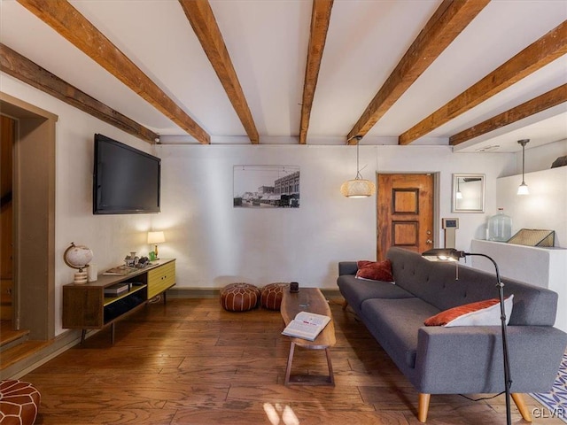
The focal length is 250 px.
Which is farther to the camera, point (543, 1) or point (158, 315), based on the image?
point (158, 315)

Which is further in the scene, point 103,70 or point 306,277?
point 306,277

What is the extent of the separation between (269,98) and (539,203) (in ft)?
12.1

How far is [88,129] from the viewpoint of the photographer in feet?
9.20

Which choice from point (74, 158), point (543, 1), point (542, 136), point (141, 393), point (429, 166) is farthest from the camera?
point (429, 166)

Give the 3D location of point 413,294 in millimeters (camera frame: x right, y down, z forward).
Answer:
(1469, 927, 2836)

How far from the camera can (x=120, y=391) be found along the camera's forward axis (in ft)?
6.33

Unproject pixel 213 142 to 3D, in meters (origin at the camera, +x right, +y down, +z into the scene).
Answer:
(-1.14, -1.14, 4.12)

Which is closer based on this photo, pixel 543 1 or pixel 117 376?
pixel 543 1

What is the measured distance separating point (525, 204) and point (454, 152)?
3.94ft

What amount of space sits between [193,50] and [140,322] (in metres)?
3.09

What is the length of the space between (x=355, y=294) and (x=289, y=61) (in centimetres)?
244

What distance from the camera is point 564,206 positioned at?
2928mm

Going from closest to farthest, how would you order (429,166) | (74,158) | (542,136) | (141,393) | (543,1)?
(543,1), (141,393), (74,158), (542,136), (429,166)

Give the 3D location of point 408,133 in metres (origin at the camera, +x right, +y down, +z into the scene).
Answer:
(1.91, -1.21, 3.81)

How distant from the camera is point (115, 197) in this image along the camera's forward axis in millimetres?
2893

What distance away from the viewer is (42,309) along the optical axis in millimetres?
2330

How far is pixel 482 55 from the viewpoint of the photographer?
196 centimetres

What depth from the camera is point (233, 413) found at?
1.73m

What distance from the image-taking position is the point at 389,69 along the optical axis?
2.18 m

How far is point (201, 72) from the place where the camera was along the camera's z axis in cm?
222

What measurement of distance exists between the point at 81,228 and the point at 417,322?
135 inches

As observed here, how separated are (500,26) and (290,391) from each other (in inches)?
116
